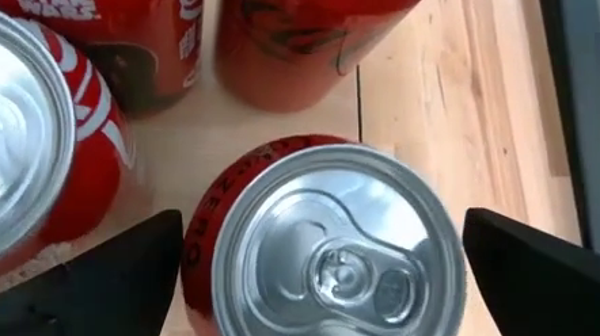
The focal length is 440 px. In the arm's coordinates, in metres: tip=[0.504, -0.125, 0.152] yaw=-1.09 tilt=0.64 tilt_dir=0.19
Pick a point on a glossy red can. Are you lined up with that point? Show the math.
Glossy red can: at (325, 267)
Where the gripper would land if lowered straight down: (331, 222)
Offset right in the picture ~ -0.008 m
Offset up in the picture ~ -0.011 m
Picture right, in the arm's axes = (cos(yaw), sin(yaw)) = (cos(-1.09), sin(-1.09)) = (0.462, -0.887)
Picture up, in the arm's axes = (-sin(yaw), cos(yaw)) = (0.887, 0.462)
Move = offset right * picture right + offset up * picture up = -0.008 * (0.462, -0.887) + (-0.011) * (0.887, 0.462) = (-0.013, 0.002) m
New position = tip + move = (0.504, -0.125) + (-0.013, 0.002) = (0.491, -0.123) m
Length of the move = sqrt((-0.013)**2 + 0.002**2) = 0.013 m
Lined up (within 0.02 m)? 0.013 < 0.02, so yes
